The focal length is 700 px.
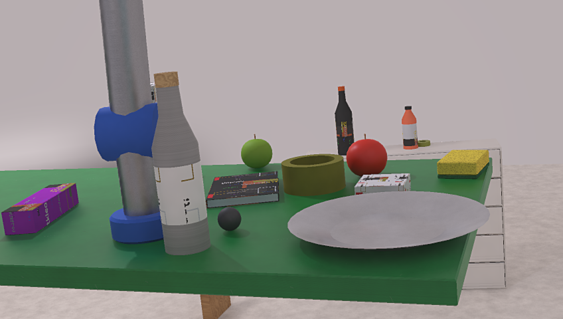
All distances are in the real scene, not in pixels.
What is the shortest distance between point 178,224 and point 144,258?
6.4cm

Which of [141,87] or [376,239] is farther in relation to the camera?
[141,87]

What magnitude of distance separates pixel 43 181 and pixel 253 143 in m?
0.473

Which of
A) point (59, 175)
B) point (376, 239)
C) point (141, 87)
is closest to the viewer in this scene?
point (376, 239)

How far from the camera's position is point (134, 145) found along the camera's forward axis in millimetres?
950

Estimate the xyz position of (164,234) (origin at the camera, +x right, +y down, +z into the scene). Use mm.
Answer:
(-151, 97, 906)

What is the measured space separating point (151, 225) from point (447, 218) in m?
0.399

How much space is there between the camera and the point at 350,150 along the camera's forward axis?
3.980 ft

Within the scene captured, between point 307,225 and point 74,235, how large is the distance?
0.362m

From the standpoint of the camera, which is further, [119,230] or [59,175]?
[59,175]

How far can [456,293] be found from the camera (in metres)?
0.730

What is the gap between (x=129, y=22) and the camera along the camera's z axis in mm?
947

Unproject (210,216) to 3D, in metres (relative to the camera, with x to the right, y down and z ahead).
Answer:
(-0.108, 0.088, 1.069)

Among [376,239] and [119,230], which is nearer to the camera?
[376,239]

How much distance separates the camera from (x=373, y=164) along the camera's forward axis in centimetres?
119.5

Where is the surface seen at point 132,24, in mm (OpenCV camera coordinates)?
(-202, -182, 949)

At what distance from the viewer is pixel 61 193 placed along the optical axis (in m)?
1.181

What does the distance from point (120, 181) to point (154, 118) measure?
0.105 meters

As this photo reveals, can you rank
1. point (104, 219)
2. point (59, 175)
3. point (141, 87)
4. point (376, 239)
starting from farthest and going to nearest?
point (59, 175)
point (104, 219)
point (141, 87)
point (376, 239)

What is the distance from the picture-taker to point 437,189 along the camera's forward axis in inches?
43.28

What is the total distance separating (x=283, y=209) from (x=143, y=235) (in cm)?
22.2

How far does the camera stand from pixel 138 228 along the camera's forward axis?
3.143ft

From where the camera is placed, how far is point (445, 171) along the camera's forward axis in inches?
45.58
